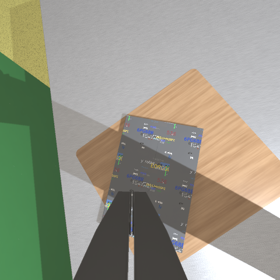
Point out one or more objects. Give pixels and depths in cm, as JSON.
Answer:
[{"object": "book", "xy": [159, 170], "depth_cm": 31.9}]

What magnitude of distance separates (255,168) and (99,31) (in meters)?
0.464

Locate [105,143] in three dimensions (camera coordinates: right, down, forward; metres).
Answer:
(-0.077, 0.008, 0.351)

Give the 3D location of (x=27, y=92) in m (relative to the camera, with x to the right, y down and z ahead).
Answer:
(-0.545, -0.229, 0.746)

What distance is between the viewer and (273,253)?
288 millimetres

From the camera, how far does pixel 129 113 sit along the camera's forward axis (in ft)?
1.168

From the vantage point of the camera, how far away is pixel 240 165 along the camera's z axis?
1.036ft

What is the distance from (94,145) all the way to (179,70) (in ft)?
0.823

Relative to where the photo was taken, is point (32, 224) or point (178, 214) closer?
point (178, 214)

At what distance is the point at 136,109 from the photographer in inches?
14.01

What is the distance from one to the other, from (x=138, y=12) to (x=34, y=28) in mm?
1449

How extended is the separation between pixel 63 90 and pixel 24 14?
5.351 feet

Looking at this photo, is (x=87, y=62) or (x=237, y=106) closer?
(x=237, y=106)

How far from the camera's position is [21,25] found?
53.30 inches

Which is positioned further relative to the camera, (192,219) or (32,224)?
(32,224)

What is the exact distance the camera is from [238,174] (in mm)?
314

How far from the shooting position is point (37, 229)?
629mm

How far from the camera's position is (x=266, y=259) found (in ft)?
0.945
